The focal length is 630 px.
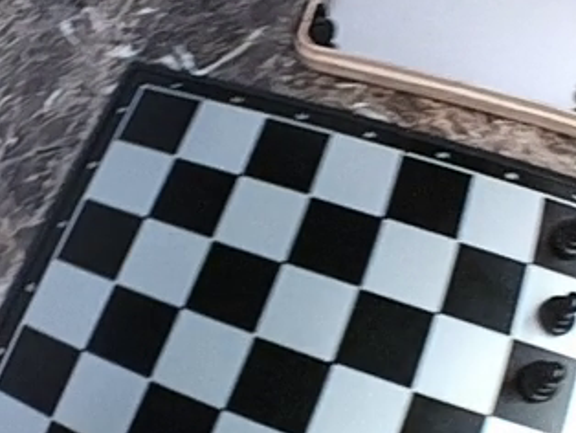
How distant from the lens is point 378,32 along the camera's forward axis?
1.042 ft

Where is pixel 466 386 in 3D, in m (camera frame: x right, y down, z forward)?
(0.069, 0.063, 0.228)

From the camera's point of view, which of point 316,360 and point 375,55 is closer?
point 316,360

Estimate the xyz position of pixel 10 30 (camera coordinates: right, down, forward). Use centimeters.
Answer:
(-16.6, -11.5, 34.5)

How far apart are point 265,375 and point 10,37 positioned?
254 mm

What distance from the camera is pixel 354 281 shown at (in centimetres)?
24.9

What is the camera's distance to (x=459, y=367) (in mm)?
231

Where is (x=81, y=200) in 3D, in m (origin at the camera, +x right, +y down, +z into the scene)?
(-0.093, -0.007, 0.273)

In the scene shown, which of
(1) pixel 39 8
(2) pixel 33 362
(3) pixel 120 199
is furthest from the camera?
(1) pixel 39 8

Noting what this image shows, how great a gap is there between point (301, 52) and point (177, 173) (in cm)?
8.8

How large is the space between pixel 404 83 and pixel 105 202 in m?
0.150

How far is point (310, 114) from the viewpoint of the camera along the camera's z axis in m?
0.282

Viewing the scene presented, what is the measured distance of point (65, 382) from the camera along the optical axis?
9.41 inches

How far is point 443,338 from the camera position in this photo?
0.776 ft

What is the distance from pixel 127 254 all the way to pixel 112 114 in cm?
7.3

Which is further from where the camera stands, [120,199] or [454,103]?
[454,103]

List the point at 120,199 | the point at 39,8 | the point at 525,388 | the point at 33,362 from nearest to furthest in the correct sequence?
1. the point at 525,388
2. the point at 33,362
3. the point at 120,199
4. the point at 39,8

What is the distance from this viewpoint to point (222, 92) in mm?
291

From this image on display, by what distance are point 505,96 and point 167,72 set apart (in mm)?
163

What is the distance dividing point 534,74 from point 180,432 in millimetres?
237

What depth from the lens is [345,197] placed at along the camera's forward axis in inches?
10.37

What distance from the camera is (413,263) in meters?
0.250
